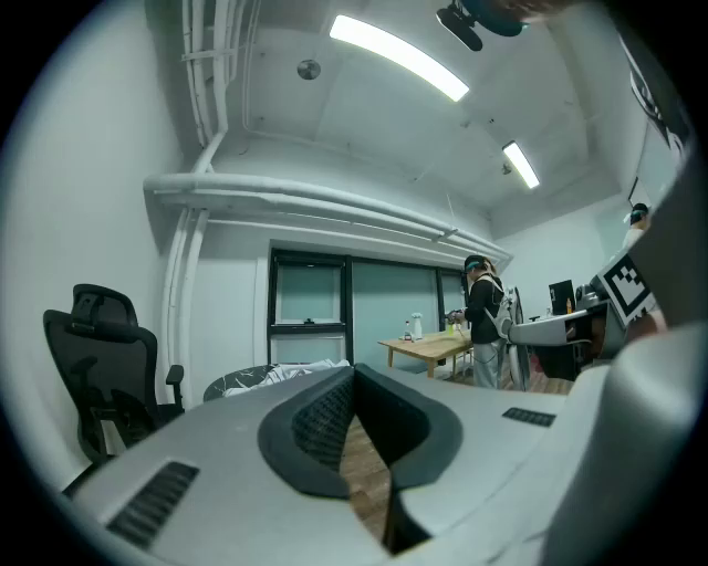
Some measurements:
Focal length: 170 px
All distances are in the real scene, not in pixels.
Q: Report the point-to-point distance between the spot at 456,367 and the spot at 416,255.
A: Roughly 5.9 ft.
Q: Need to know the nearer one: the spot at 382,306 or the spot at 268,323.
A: The spot at 268,323.
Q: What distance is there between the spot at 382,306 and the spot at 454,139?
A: Roughly 8.4 ft.
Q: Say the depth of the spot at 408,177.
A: Roughly 7.6 ft.
